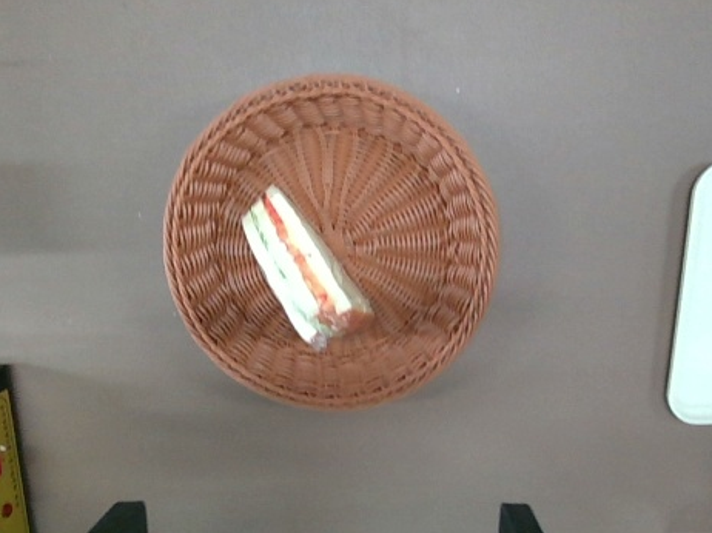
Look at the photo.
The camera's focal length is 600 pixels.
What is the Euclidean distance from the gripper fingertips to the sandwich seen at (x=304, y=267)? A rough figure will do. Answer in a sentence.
Measured from the fingertips, the sandwich seen at (x=304, y=267) is 13 inches away.
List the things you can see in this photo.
There is a round woven basket, a wrapped sandwich, part of a white object with rounded corners, part of a yellow and black object, and two dark gripper tips on a grey surface.
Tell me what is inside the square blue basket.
The basket is round and brown; it holds a sandwich.
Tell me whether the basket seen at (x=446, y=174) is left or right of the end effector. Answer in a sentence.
Horizontally, the basket seen at (x=446, y=174) is offset from the gripper to the right.
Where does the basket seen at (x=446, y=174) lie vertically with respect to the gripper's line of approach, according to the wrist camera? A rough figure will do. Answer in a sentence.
Looking through the wrist camera, the vertical separation between the gripper's forward line and the basket seen at (x=446, y=174) is 5 inches up.
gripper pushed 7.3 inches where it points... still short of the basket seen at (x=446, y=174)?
Yes.
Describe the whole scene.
The camera looks down on a plain grey surface with a round brown wicker item near the middle, holding some wrapped food. A pale, round-cornered object is cut off at the right edge, and something yellow with red dots is cut off at the lower left. Two dark tips poke in along the bottom edge.
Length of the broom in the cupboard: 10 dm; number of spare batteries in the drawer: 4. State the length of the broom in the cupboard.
The broom in the cupboard is 10 dm long.
